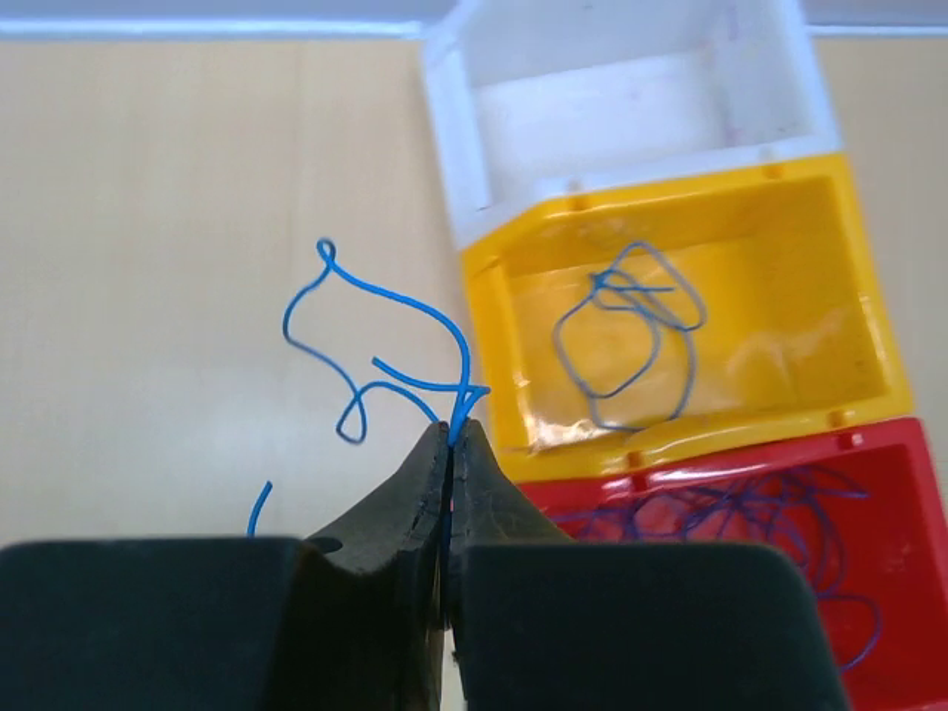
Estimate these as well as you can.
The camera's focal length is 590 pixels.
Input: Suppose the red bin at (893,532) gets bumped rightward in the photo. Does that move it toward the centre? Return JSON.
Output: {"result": "no"}
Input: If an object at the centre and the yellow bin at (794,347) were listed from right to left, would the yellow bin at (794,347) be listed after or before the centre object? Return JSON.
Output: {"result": "before"}
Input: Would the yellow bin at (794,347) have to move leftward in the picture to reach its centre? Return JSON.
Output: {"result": "yes"}
